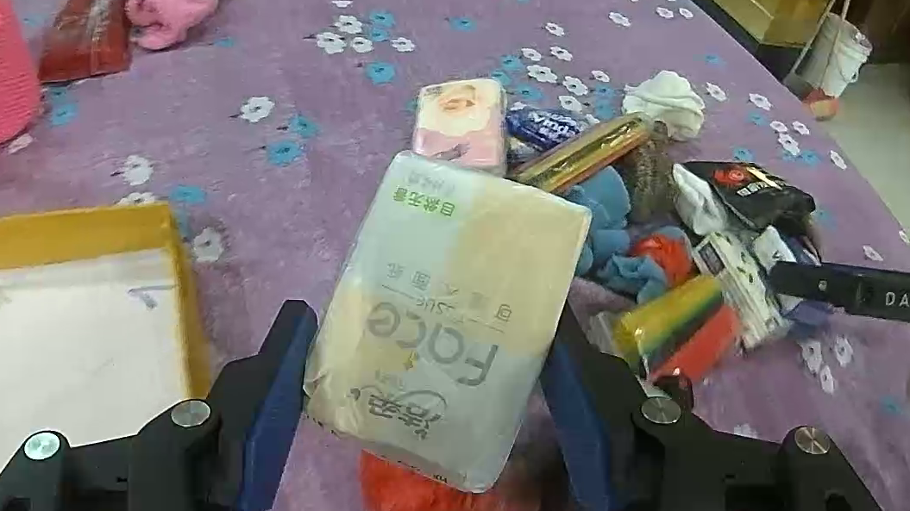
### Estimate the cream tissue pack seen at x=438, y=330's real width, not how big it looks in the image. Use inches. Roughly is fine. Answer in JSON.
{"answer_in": 2}

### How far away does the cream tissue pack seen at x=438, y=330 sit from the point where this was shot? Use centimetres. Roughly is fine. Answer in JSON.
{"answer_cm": 10}

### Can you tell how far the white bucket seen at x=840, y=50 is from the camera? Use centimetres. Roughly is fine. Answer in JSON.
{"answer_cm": 174}

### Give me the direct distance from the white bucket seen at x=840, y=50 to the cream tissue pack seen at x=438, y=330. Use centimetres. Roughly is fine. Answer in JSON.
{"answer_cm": 249}

